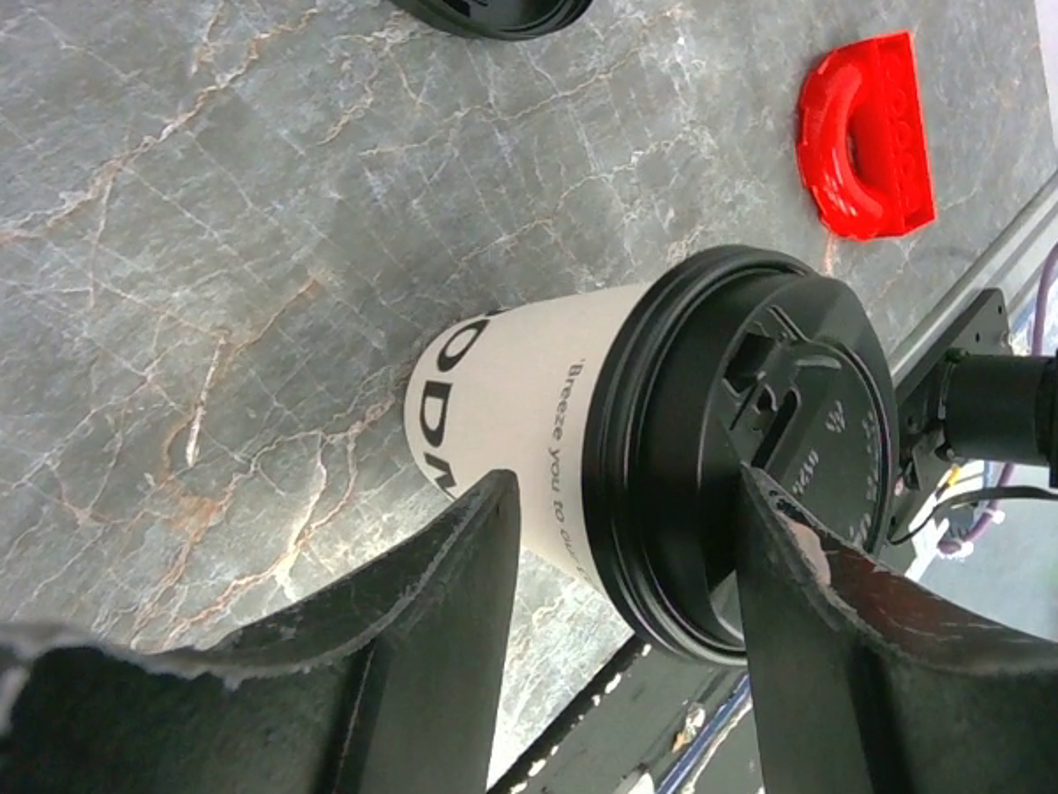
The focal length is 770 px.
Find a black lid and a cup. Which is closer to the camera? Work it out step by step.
Black lid: pixel (478, 6), depth ≈ 23.0 cm
Cup: pixel (618, 390), depth ≈ 14.0 cm
Depths: 14.0 < 23.0
Closer: cup
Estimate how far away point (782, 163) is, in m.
0.350
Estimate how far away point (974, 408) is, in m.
0.425
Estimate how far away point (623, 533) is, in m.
0.138
